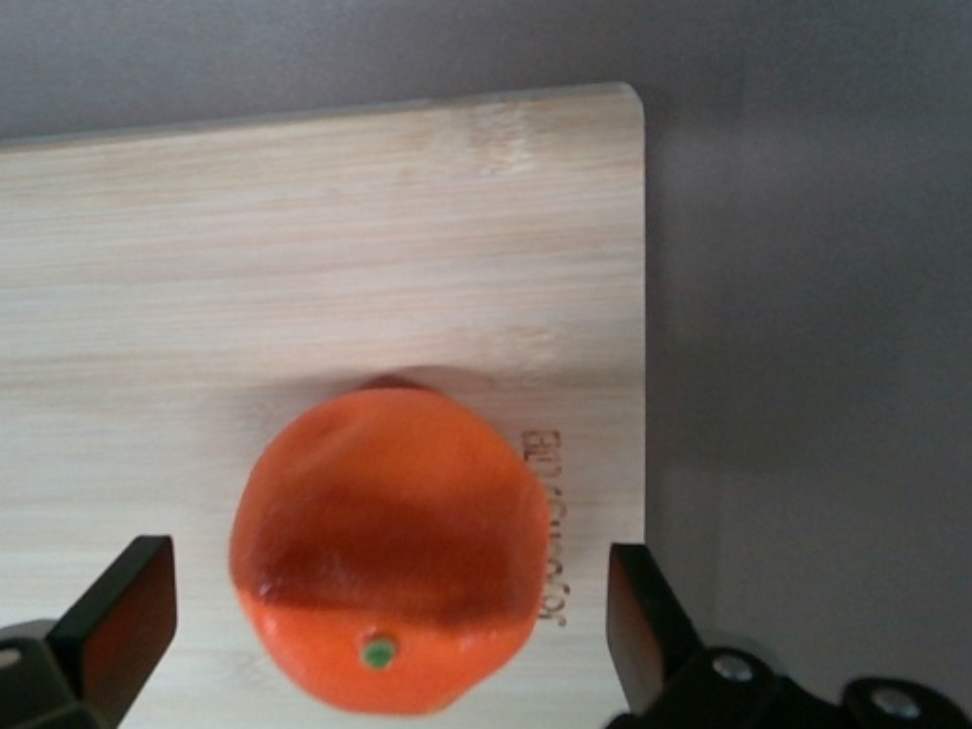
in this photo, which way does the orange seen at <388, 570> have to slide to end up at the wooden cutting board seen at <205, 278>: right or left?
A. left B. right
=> A.
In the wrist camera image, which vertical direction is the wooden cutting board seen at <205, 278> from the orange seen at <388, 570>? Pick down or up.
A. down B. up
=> B.
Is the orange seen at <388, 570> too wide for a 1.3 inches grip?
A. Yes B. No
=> A.
